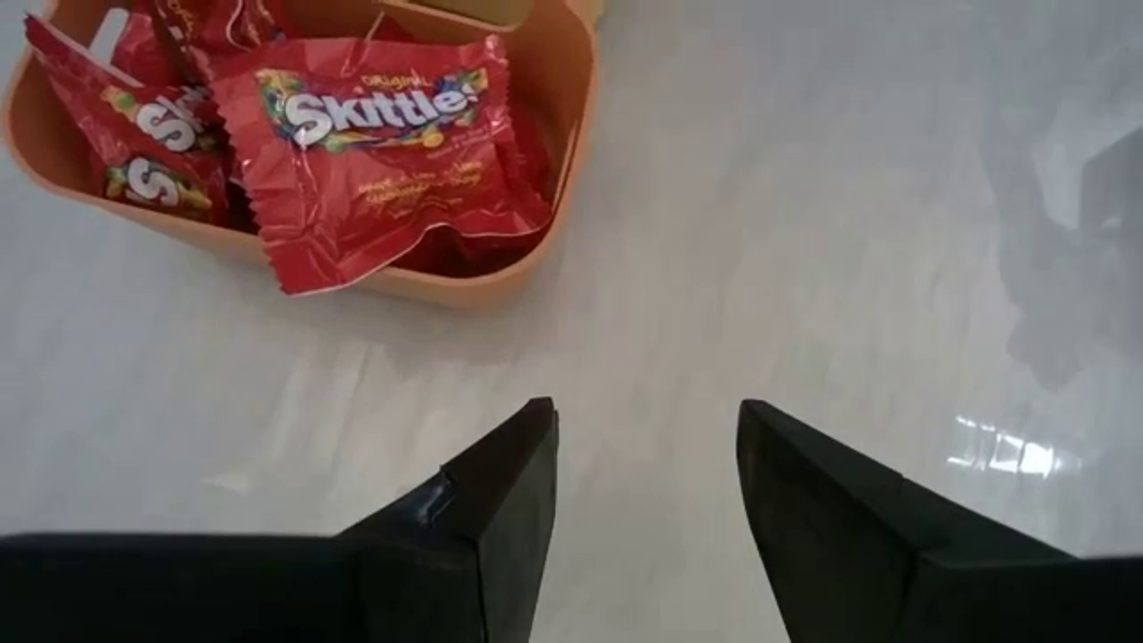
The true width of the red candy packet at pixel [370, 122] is 7.2 centimeters.
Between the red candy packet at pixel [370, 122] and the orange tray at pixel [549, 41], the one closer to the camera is the red candy packet.
